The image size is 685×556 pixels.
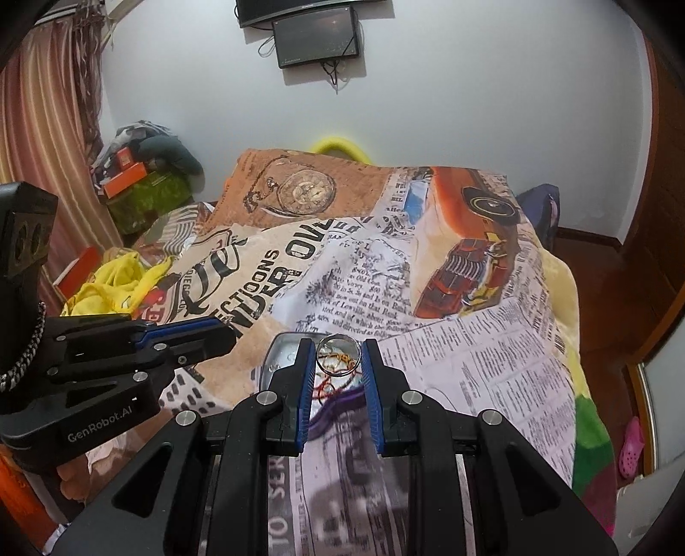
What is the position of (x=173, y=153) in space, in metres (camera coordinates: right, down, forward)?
(-0.972, -0.784, 1.247)

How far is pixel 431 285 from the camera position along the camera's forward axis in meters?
0.31

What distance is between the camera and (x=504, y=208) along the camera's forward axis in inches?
19.36

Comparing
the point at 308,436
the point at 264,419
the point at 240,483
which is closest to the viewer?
the point at 240,483

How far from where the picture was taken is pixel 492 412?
0.213 feet

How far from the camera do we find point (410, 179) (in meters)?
0.67

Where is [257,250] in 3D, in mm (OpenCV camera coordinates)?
(-112, -47, 377)

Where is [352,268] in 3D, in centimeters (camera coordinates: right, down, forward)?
(2.3, -1.8, 33.1)

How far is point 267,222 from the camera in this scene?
0.50 m

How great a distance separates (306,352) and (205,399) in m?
0.17

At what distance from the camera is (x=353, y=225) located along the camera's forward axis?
39.2cm

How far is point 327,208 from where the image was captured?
21.26 inches

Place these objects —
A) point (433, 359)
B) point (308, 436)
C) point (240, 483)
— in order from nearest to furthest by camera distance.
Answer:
point (240, 483) < point (308, 436) < point (433, 359)

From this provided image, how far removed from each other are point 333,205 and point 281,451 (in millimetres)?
524

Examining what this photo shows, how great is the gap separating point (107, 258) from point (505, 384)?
122.0cm

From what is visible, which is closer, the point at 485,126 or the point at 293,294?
the point at 293,294

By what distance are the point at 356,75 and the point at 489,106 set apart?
2.190 feet

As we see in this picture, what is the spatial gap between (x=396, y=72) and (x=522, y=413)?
1349mm

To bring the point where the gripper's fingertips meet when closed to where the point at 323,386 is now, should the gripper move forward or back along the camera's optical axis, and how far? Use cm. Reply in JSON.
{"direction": "forward", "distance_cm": 8.0}

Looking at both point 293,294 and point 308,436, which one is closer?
point 308,436

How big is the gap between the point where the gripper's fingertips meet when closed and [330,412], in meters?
0.10

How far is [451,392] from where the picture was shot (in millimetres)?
204

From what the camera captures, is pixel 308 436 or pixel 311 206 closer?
pixel 308 436

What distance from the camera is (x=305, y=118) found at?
1.18 metres

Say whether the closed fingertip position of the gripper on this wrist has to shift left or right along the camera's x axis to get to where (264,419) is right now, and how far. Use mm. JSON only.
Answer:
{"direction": "left", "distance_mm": 22}

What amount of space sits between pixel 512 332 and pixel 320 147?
129.6 centimetres

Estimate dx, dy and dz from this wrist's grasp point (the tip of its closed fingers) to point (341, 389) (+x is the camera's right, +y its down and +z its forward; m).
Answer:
(0.005, 0.048, 0.069)
